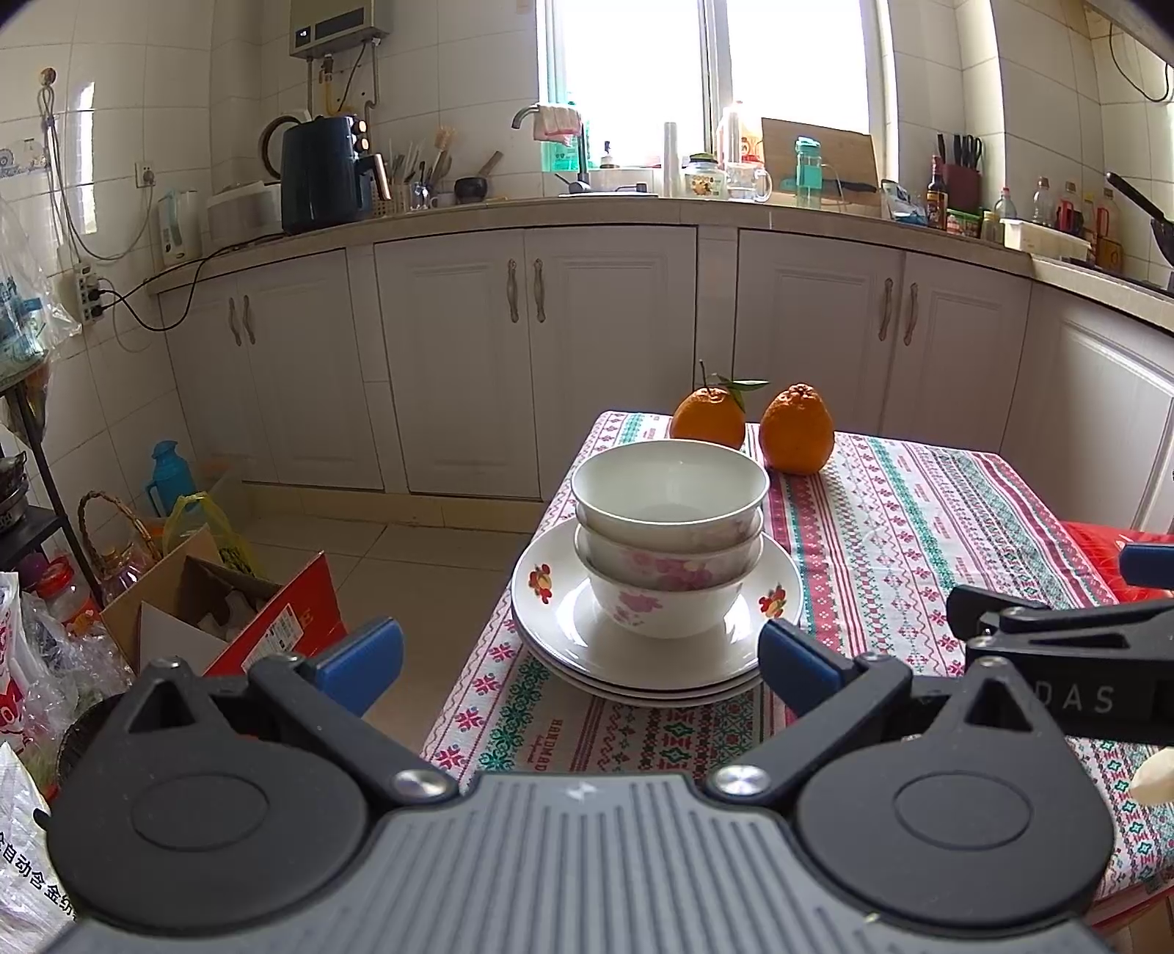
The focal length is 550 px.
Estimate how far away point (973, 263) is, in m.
0.917
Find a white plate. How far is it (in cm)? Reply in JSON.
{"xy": [556, 607], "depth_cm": 34.8}
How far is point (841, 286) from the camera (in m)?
1.024
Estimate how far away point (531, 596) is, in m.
0.336
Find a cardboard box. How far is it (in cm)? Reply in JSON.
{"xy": [152, 621], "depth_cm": 68.2}
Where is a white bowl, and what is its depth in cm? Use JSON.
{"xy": [650, 494], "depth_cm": 33.2}
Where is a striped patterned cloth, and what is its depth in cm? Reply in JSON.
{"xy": [899, 521], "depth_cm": 46.5}
